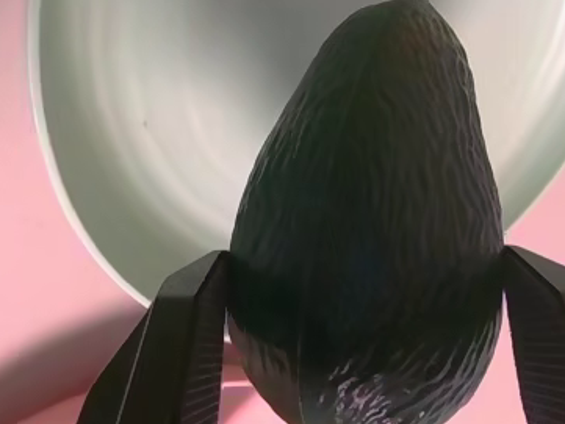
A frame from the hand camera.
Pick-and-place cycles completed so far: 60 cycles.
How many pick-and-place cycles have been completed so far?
A total of 60 cycles have been completed so far.
The spot at pixel 80,50 vs the dark green avocado at pixel 371,218: is the first one nearer the camera?
No.
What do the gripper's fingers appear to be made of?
Black plastic or rubber
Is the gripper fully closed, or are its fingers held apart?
The gripper is open, with its fingers held apart around an object.
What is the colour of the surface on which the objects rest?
Pink
